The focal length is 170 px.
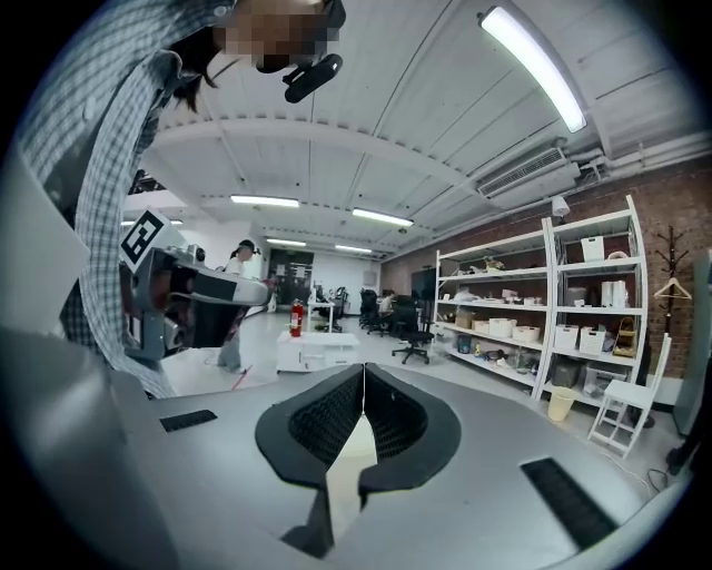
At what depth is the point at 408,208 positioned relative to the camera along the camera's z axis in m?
3.28

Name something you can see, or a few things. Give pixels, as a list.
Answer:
- small pale basket (561, 402)

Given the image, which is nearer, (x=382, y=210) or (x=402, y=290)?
(x=382, y=210)

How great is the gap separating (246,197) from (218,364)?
8.290 feet

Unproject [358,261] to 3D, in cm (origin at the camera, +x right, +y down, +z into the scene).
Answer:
(-19.8, -87.3, 599.7)

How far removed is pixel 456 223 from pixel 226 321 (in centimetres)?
437.4

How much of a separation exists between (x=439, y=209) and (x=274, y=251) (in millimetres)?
5495

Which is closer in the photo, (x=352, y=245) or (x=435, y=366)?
(x=435, y=366)

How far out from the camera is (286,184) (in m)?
2.58

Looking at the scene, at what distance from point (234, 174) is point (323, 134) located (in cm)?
189.8

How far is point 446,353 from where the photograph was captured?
283.0 centimetres

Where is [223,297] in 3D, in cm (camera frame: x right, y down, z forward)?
(-12.9, 1.1, 12.7)

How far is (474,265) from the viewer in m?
2.86

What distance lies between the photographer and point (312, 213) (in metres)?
3.62

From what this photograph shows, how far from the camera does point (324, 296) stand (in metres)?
3.79

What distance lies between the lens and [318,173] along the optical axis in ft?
7.63

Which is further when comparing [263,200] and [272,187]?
[272,187]

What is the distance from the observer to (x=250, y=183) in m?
2.45
